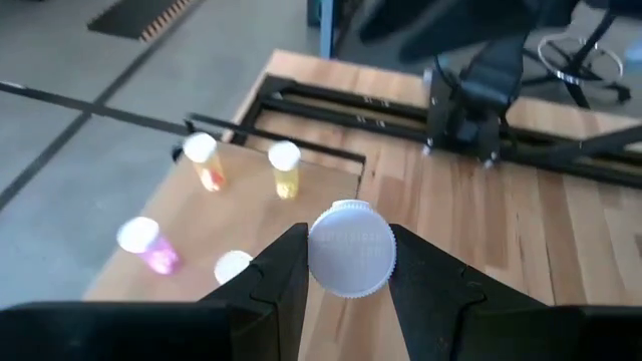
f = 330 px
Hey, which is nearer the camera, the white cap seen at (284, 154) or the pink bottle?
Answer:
I'd say the pink bottle.
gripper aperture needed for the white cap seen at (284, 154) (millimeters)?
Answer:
Maybe 29 mm.
